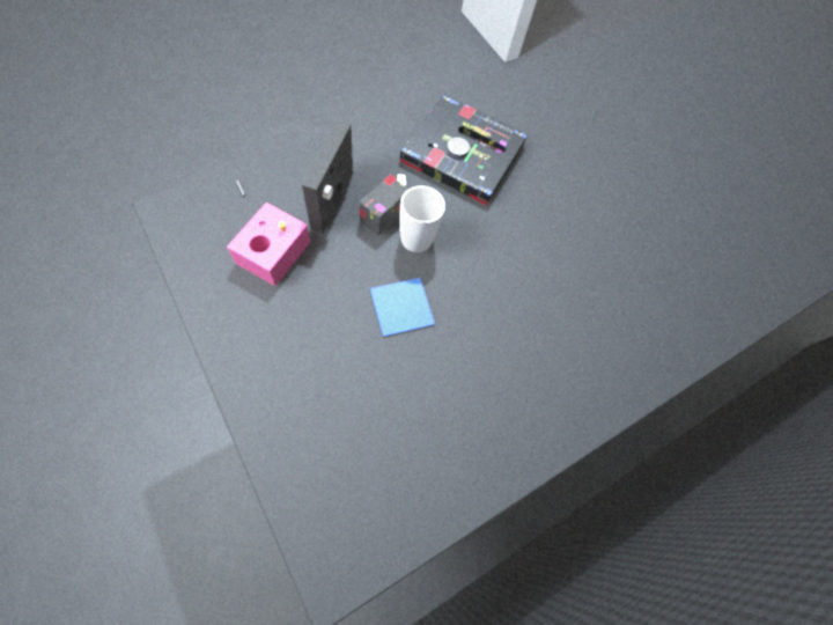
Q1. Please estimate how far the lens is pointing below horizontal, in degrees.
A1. 66

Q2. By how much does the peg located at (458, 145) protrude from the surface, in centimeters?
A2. 1.0

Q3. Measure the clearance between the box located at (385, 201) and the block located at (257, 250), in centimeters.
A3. 8.8

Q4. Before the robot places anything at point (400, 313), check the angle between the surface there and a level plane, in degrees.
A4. 0

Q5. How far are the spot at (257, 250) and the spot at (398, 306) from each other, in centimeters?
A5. 23.2

